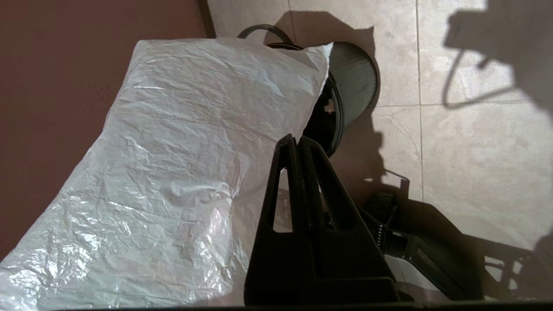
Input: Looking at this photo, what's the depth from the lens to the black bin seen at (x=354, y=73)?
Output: 56.6 centimeters.
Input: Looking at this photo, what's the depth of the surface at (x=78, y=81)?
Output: 63.4 centimeters.
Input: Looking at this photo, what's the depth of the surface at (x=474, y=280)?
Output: 66.8 centimeters.
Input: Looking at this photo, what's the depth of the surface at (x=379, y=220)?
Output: 68.6 centimeters.
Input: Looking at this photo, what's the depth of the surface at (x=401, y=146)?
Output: 72.2 centimeters.
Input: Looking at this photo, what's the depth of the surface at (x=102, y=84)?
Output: 67.5 centimeters.
